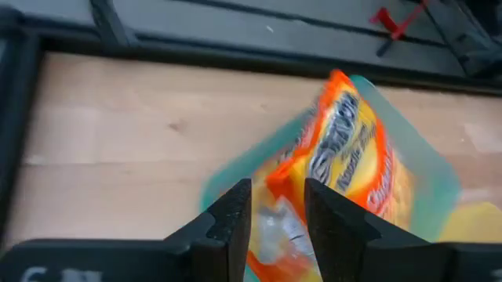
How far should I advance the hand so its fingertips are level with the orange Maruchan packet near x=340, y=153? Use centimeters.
4.9 centimeters
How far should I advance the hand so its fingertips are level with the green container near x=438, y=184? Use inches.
6.8 inches
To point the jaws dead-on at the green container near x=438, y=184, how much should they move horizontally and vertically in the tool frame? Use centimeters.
Right: 21.3 centimeters, then down: 9.5 centimeters
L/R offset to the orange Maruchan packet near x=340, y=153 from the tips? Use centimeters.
Right: 4.4 centimeters
